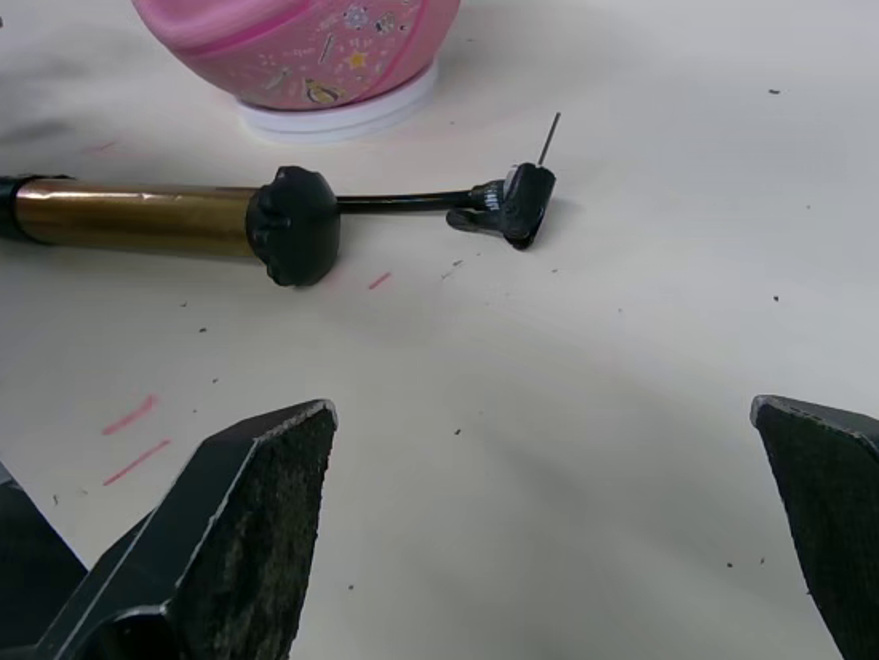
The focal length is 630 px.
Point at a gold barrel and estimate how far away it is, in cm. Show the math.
Location: (63, 211)
Edge pixels: (133, 249), (136, 186)
Span in the image = √((136 − 133)² + (249 − 186)²) = 63 px
Real span ≈ 2.6 cm
Distance from the camera = focal length × real span ÷ span in the image = 630 × 2.6 ÷ 63 = 26.0 cm
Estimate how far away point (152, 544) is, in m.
0.060
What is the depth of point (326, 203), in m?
0.238
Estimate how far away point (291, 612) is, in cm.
7.9
